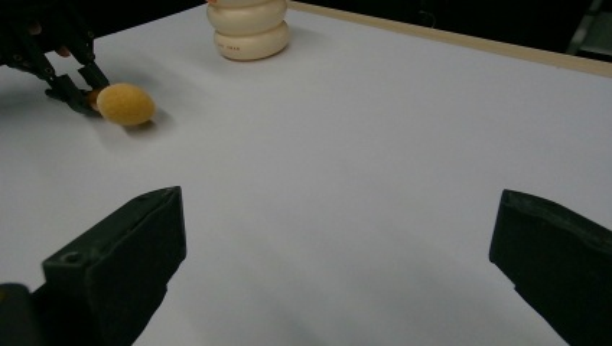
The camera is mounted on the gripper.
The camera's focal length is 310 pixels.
Q1. What's nearer the camera in this picture, pixel x=507, y=88 or pixel x=192, y=172?
A1. Pixel x=192, y=172.

Q2. What's the range from the camera to pixel x=521, y=110?
A2. 28.9 centimeters, roughly.

Q3. In this picture, how far from the camera is pixel x=33, y=281?
A3. Looks like 19.7 centimeters.

Q4. Guess how far pixel x=210, y=143 is from the lens.
A4. It's about 28.9 centimeters away.

Q5. Can you tell how far pixel x=451, y=283 is from the camera?
A5. I'd say 17.8 centimeters.

Q6. Pixel x=267, y=67 is how far from the camera?
A6. Depth: 39.4 centimeters.

